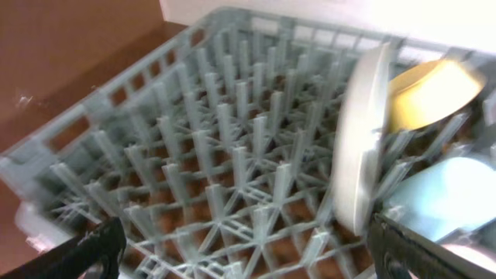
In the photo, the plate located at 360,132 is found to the right of the gripper.
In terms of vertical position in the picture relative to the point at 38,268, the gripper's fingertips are further up.
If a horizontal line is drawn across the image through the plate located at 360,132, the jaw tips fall below it.
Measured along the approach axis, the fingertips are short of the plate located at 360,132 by 10.1 centimeters.
